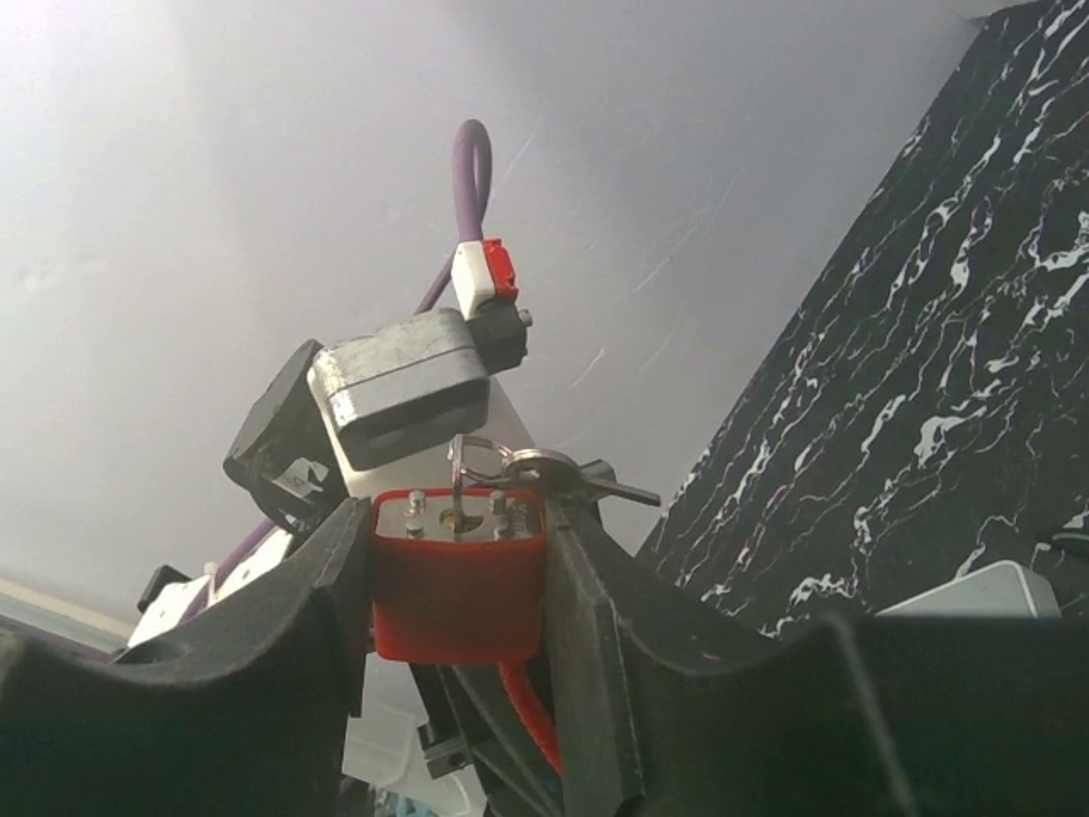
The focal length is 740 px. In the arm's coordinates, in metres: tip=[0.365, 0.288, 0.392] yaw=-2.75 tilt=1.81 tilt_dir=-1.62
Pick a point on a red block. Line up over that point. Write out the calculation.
Red block: at (456, 599)
Going straight down, the gripper lands: right of the picture
Error right in the picture ≈ -0.005 m
Error up in the picture ≈ -0.021 m
Picture right, in the arm's axes = (cos(yaw), sin(yaw)) = (cos(-2.75), sin(-2.75)) = (-0.924, -0.382)
Picture up, in the arm's axes = (-sin(yaw), cos(yaw)) = (0.382, -0.924)
Move = error right · picture right + error up · picture up = -0.005 · (-0.924, -0.382) + (-0.021) · (0.382, -0.924) = (-0.003, 0.021) m
New position = tip + move = (0.365, 0.288) + (-0.003, 0.021) = (0.362, 0.309) m
Length of the move = √((-0.003)² + 0.021²) = 0.021 m
Lined up already (within 0.02 m)? 0.021 ≥ 0.02, so no
